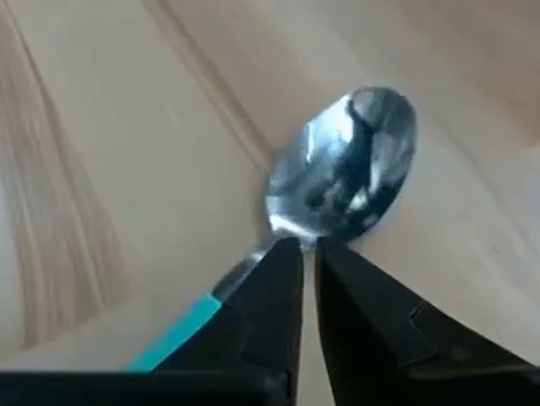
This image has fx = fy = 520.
Input: The spoon at x=337, y=178 sits on which side of the fingers, left or right?
Output: right
Input: How far must the end effector move forward until its tips are level with the spoon at x=337, y=178 (cm)?
Output: 5.1cm
